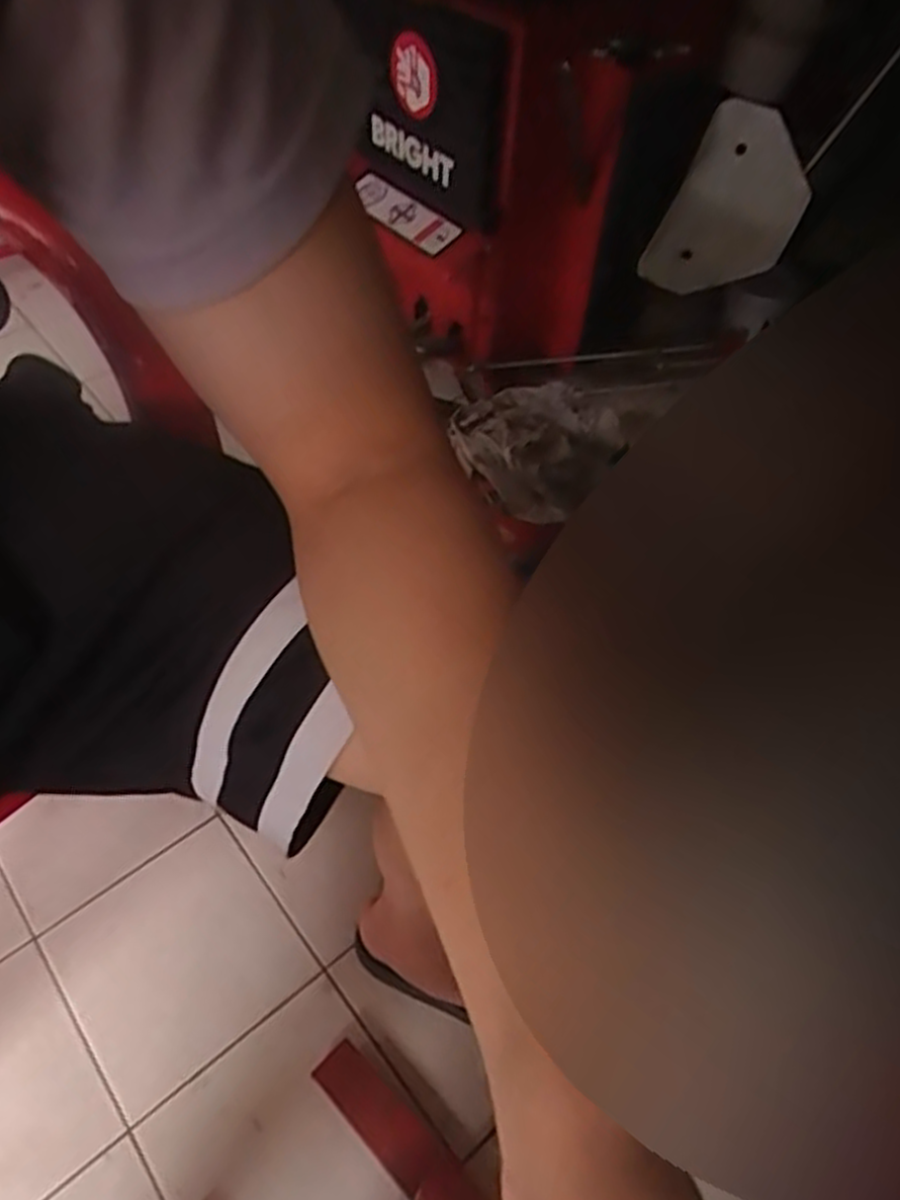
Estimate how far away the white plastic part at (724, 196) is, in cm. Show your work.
Edges: (774, 108), (679, 295)
Actual span ≈ 26.8 cm
Span in pixels = √((774 − 679)² + (295 − 108)²) = 210 px
Focal length ≈ 780 px
Distance = focal length × actual span / span in pixels = 780 × 26.8 / 210 = 99.5 cm
